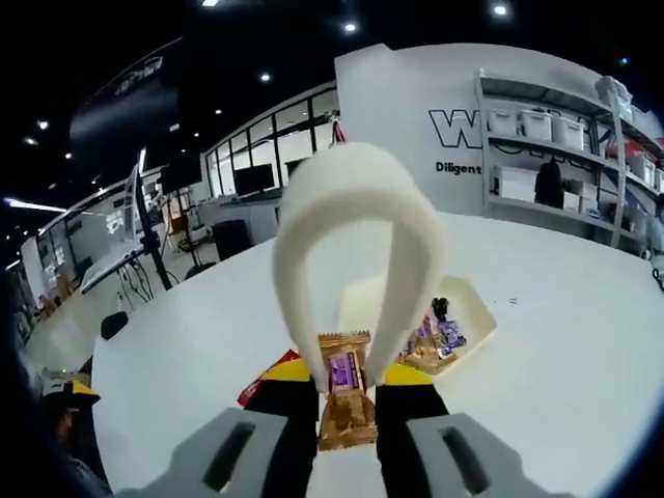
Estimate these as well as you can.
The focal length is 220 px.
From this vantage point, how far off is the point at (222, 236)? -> Close to 226.9 cm.
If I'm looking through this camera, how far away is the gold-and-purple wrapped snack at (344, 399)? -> Depth: 7.9 cm.
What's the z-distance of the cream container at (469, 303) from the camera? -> Around 27.8 cm.
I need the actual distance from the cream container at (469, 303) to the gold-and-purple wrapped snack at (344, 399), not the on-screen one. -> 27.0 cm
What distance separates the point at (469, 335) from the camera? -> Approximately 24.3 cm.
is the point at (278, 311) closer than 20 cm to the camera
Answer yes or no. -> no
